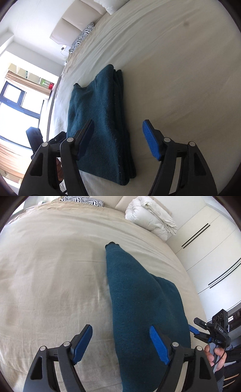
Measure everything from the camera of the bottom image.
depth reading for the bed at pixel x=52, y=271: 12.9 centimetres
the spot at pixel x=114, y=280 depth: 15.2 centimetres
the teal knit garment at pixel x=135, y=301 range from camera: 14.2 centimetres
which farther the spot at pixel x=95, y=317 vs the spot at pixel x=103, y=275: the spot at pixel x=103, y=275
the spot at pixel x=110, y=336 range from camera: 13.6 centimetres
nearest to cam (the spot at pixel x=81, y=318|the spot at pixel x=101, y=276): the spot at pixel x=81, y=318
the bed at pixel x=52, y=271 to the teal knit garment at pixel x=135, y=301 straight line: 15.6 centimetres
